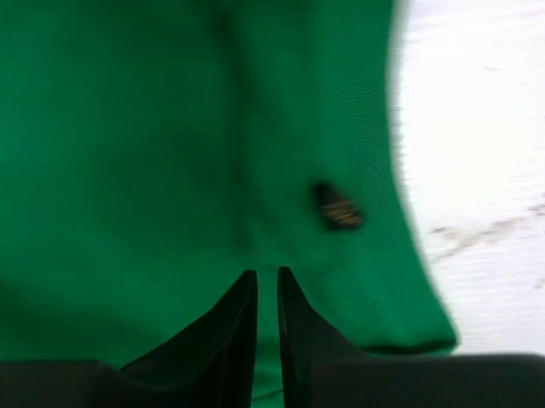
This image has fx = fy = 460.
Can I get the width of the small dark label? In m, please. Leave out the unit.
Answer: 0.011
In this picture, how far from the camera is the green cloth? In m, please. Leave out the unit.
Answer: 0.124
